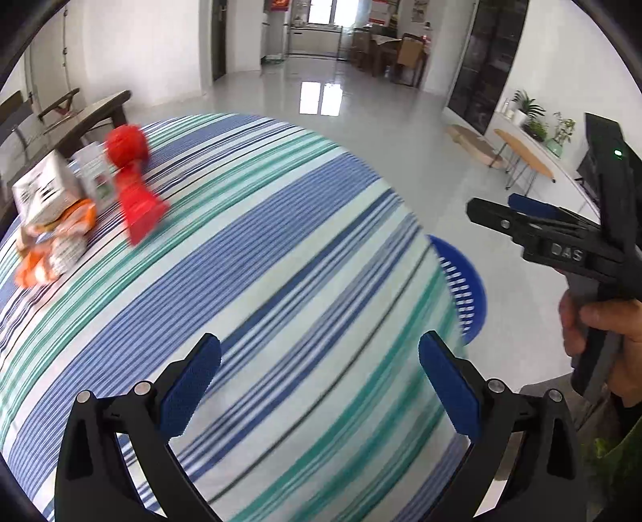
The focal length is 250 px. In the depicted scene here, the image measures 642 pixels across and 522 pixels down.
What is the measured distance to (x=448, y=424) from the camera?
0.109 meters

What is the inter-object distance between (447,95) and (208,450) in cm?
439.7

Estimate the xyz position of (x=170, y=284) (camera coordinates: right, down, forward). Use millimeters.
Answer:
(-101, 11, 143)

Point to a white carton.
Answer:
(44, 191)

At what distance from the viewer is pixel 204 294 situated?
0.143 meters

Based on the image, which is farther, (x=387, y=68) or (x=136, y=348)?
(x=387, y=68)

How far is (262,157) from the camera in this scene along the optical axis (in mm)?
240

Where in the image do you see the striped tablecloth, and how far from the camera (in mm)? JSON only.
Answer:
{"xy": [281, 261], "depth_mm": 164}

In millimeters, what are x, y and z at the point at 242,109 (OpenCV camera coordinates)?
(-596, -1218, 1527)

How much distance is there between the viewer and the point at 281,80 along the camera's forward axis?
86.29 inches

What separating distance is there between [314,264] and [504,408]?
13.8cm

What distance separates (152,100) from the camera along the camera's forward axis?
1582mm

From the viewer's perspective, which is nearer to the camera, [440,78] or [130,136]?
[130,136]

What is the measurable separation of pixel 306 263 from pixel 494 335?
32.71 inches

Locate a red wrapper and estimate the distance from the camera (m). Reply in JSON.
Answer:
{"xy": [135, 189], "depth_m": 0.162}

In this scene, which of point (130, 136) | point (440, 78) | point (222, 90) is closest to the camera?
point (130, 136)

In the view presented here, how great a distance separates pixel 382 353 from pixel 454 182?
1397 mm

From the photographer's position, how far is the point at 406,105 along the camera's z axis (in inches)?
80.54

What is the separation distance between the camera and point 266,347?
0.129 m

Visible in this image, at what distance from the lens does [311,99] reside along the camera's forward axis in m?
1.773
